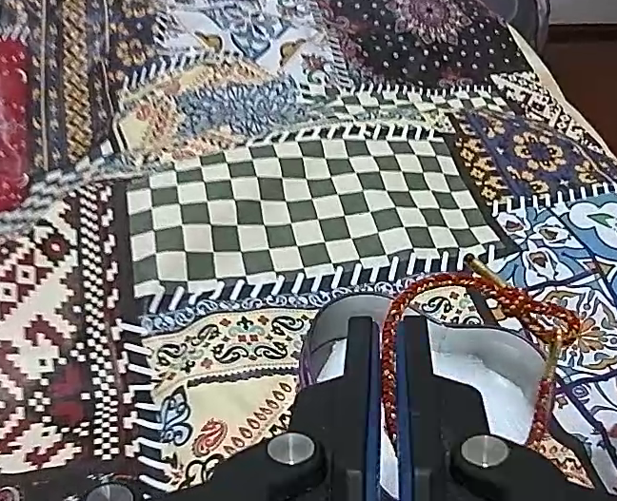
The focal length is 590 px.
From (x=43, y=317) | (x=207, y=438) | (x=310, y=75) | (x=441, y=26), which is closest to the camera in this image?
(x=207, y=438)

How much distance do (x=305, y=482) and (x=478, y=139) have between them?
35.5 centimetres

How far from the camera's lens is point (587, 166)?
390 millimetres

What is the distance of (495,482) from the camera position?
72mm

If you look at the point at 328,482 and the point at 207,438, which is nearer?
the point at 328,482

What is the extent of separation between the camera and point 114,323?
269mm

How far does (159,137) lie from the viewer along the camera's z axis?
47.4 centimetres

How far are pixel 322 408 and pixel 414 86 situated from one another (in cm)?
58.8

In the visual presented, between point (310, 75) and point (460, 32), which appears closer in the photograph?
point (310, 75)

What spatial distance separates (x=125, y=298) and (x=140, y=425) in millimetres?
64

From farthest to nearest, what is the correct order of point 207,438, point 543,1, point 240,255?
point 543,1
point 240,255
point 207,438

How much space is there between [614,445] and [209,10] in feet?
1.869

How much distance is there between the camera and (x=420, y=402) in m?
0.093

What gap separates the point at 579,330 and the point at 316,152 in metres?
0.183

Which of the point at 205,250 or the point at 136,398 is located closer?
the point at 136,398

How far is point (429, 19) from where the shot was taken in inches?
26.52

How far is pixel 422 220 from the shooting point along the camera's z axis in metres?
0.326

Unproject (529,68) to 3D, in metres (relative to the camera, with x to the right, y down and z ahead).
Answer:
(0.277, -0.228, 0.673)

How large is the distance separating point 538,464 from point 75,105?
0.556 meters

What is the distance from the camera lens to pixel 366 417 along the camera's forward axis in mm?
92

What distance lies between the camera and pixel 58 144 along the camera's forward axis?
0.512 metres

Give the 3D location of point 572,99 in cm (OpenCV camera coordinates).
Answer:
(83.8, -47.7, 168.4)

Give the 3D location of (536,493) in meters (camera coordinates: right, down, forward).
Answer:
(0.029, 0.033, 0.069)
